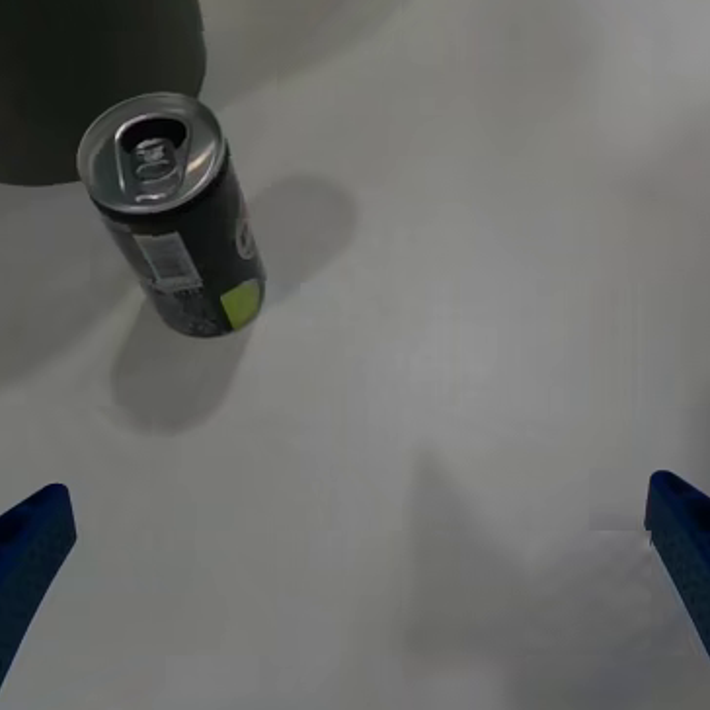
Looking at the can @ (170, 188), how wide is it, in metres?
0.049 m
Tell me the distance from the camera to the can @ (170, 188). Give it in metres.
0.263 m
